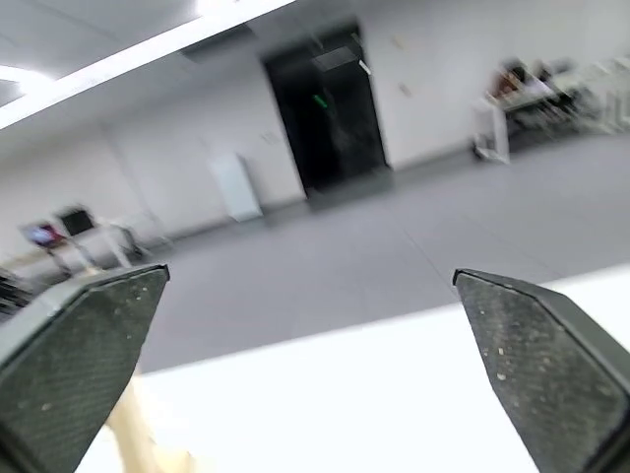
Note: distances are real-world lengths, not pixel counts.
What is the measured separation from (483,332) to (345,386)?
312 mm

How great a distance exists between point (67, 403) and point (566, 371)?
100mm

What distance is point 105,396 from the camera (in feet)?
0.235

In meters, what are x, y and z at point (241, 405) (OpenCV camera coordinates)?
(-0.094, 0.197, 0.390)

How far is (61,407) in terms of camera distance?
0.199 ft

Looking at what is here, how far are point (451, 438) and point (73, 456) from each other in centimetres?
29.3

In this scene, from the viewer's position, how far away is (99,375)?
0.070 metres

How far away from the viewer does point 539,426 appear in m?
0.063

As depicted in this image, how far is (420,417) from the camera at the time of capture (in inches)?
11.59

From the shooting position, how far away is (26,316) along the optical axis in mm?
60

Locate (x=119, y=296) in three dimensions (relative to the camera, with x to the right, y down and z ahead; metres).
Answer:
(-0.048, 0.010, 0.075)

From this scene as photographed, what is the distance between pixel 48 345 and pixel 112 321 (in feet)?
0.049

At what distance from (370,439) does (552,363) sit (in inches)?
11.06

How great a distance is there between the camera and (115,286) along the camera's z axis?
7.3 centimetres

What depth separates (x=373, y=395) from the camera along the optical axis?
335 mm

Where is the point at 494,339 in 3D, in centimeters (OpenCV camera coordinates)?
(4.7, 2.2, 7.7)

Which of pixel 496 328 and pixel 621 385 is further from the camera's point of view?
pixel 496 328

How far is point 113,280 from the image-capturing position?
0.074 metres

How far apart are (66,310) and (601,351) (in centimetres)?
10.2
